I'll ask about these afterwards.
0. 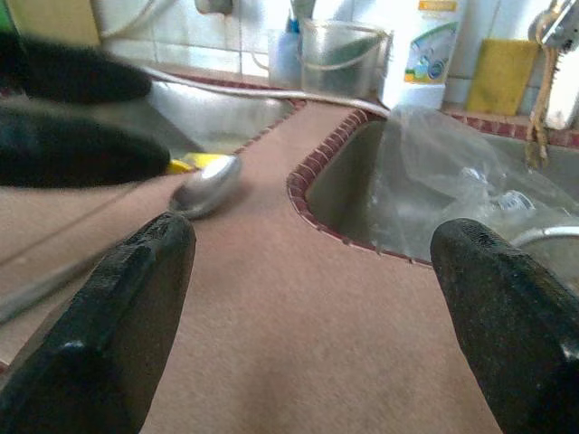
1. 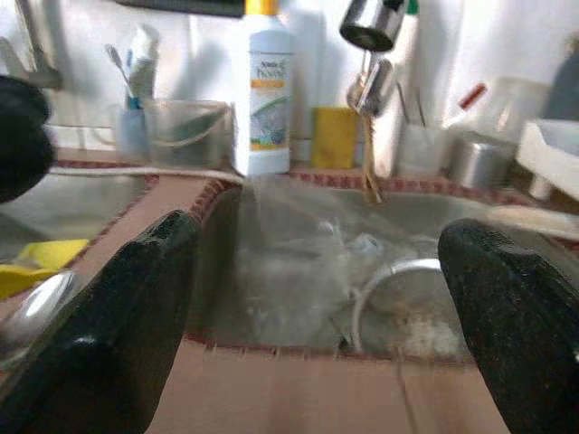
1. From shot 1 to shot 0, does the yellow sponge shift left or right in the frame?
right
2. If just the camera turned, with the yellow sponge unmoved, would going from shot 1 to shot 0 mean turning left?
yes
